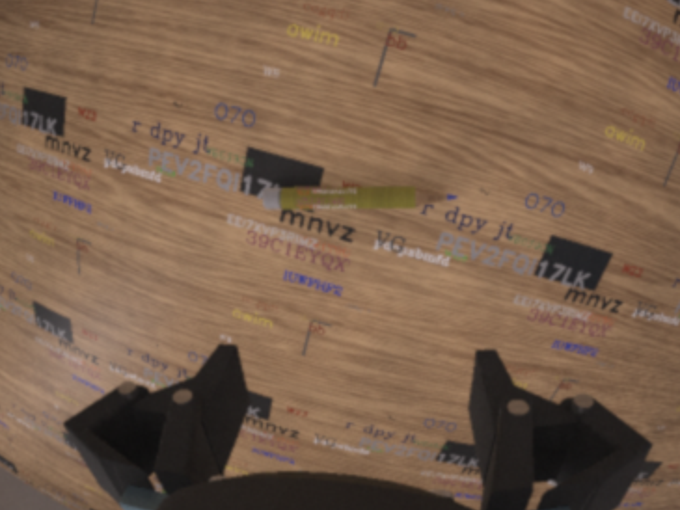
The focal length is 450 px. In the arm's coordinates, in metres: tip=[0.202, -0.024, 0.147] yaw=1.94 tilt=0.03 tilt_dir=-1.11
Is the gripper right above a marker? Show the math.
Marker: pixel (351, 198)
Going straight down, the gripper lands at: (384, 203)
Offset right in the picture: about -0.019 m
Offset up in the picture: about 0.003 m
Picture right, in the arm's axes = (cos(yaw), sin(yaw)) = (cos(1.94), sin(1.94)) = (-0.361, 0.933)
Picture up, in the arm's axes = (-sin(yaw), cos(yaw)) = (-0.933, -0.361)
Move = offset right * picture right + offset up * picture up = -0.019 * (-0.361, 0.933) + 0.003 * (-0.933, -0.361) = (0.004, -0.019) m
Target = tip + move = (0.202, -0.024) + (0.004, -0.019) = (0.206, -0.043) m
Length of the move = sqrt(0.004^2 + (-0.019)^2) = 0.019 m
Lined up (within 0.02 m)? 0.019 < 0.02, so yes
